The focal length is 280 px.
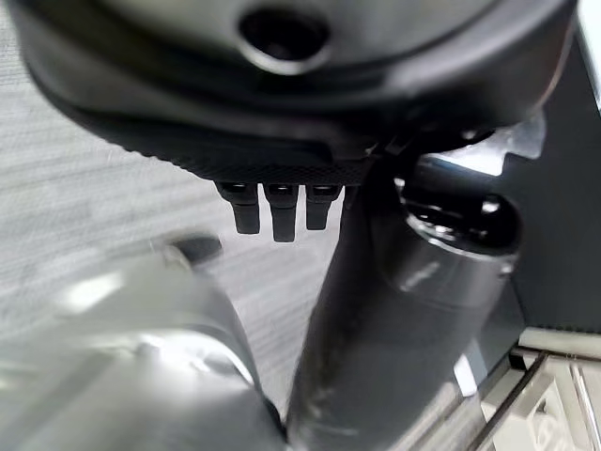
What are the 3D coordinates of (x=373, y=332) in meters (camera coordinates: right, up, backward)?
(0.014, -0.022, -0.066)

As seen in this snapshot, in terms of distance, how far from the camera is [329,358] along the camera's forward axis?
76mm

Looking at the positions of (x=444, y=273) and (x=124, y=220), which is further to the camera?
(x=124, y=220)

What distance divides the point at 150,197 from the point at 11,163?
21.9 centimetres

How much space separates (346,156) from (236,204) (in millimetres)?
81

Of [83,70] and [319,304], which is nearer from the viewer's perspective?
[83,70]

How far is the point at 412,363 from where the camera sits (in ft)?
0.228

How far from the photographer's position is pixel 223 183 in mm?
104

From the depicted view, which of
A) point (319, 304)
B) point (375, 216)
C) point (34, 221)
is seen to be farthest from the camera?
point (34, 221)

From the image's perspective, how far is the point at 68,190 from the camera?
0.505 m

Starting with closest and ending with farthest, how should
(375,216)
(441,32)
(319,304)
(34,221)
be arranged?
(441,32)
(375,216)
(319,304)
(34,221)

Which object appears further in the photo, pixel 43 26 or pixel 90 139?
pixel 90 139

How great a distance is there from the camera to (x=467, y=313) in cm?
6.1

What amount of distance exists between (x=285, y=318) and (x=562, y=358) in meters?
0.848

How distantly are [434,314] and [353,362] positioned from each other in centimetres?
2.5

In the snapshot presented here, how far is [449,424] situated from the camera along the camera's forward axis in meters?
0.836

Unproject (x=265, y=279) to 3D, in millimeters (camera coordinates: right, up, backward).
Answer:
(-114, -100, -656)

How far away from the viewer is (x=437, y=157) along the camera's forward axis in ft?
0.182

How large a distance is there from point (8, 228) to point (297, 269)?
52.7 cm

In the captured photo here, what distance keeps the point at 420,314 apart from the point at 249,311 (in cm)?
61.0

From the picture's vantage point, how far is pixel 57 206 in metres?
0.494

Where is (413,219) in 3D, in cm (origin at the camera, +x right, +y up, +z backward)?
(1.9, 0.3, -5.5)

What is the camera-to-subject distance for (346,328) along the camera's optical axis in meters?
0.069
